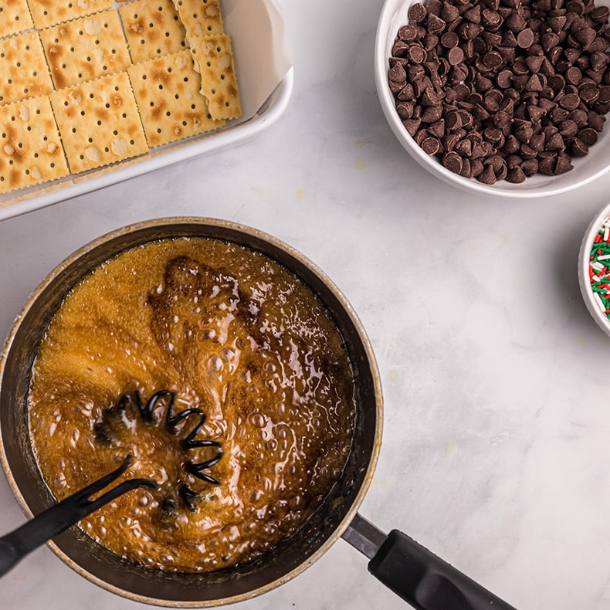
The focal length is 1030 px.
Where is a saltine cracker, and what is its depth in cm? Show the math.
Location: (99, 122)
Opposite edges: (93, 80), (104, 164)
Span in the image = sqrt((104 - 93)^2 + (164 - 80)^2) = 85 px
Physical span ≈ 5.2 cm
Distance from the camera = focal length * physical span / span in the image = 1030 * 5.2 / 85 = 63.0 cm
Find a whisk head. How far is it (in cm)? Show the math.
Location: (173, 429)
Opposite edges: (122, 395), (215, 485)
Span in the image = sqrt((215 - 122)^2 + (485 - 395)^2) = 129 px
Physical span ≈ 6.9 cm
Distance from the camera = focal length * physical span / span in the image = 1030 * 6.9 / 129 = 55.1 cm
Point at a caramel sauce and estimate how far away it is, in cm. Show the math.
Location: (210, 368)
Opposite edges: (123, 255), (266, 549)
Span in the image = sqrt((266 - 123)^2 + (549 - 255)^2) = 327 px
Physical span ≈ 17.5 cm
Distance from the camera = focal length * physical span / span in the image = 1030 * 17.5 / 327 = 55.1 cm
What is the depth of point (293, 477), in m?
0.549
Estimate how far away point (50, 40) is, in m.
0.639
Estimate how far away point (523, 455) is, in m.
0.634
